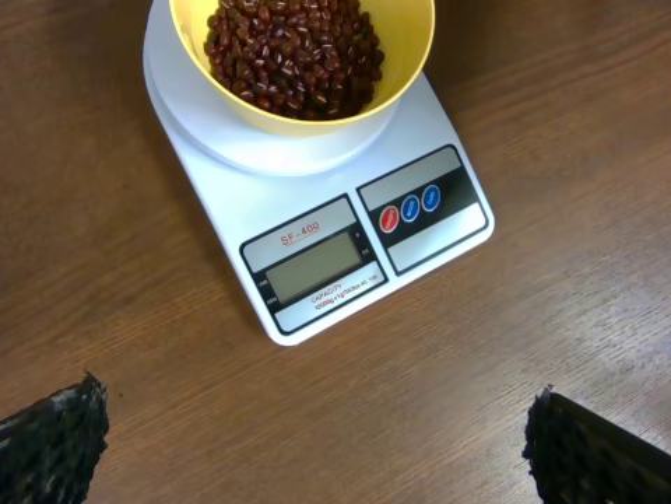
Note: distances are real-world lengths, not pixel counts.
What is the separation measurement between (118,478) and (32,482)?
0.194m

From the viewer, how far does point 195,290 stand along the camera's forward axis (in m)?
0.256

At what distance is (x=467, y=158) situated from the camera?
284mm

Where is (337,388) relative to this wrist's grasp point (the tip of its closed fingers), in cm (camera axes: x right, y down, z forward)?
(0.4, 4.5, 16.8)

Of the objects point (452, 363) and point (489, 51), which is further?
point (489, 51)

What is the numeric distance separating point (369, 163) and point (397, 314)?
0.300 feet

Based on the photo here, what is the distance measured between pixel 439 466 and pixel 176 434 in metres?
0.152

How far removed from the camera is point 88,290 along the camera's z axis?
0.805ft

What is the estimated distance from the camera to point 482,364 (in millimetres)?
281

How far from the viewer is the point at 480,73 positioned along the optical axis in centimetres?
30.9

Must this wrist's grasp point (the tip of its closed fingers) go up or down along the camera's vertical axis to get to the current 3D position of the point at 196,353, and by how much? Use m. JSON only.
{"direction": "down", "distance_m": 0.023}

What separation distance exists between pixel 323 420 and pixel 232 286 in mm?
93

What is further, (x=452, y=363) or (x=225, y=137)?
(x=452, y=363)

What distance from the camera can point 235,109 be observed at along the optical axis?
197 mm

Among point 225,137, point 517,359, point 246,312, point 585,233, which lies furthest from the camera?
point 585,233

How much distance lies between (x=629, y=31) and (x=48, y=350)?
0.440m

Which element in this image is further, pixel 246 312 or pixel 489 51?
pixel 489 51

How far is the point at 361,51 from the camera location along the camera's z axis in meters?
0.246

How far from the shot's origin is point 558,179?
0.309 m

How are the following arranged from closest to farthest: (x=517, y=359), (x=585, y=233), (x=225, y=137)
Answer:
1. (x=225, y=137)
2. (x=517, y=359)
3. (x=585, y=233)

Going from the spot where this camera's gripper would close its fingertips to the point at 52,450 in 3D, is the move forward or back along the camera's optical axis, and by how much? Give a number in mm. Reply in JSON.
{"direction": "back", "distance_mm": 19}

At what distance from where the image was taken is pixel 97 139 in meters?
0.258

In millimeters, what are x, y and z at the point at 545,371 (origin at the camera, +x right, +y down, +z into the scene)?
(133, 75, 288)

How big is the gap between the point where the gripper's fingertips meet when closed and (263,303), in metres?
0.153

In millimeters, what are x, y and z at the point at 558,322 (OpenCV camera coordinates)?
(143, 45, 294)

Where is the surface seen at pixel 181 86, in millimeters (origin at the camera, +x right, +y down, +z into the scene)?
(-80, -86, 232)

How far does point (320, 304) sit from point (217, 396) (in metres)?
0.077
